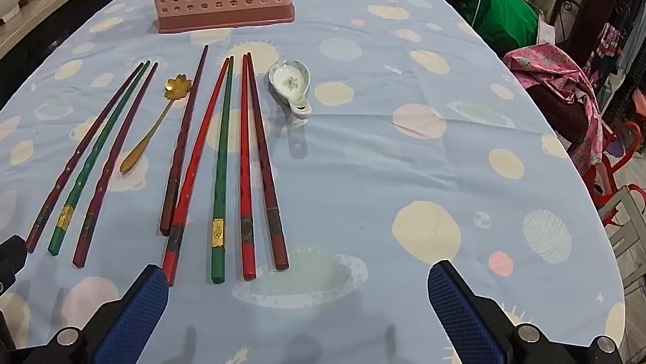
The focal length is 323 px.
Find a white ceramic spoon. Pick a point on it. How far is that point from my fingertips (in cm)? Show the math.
Where the fingertips would meet: pixel (302, 266), depth ≈ 12.9 cm
White ceramic spoon: pixel (292, 84), depth ≈ 28.4 cm
Ahead = object depth − fingertip depth = 28.4 − 12.9 = 15.5 cm
Right of the fingertips ≈ -0.8 cm
Down from the fingertips ≈ -12.1 cm
Straight-line distance = √(ahead² + right² + down²) = √(15.5² + (-0.8)² + (-12.1)²) = 19.7 cm
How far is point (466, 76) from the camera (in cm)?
31.0
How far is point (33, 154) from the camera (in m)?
0.23
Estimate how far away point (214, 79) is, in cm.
29.6
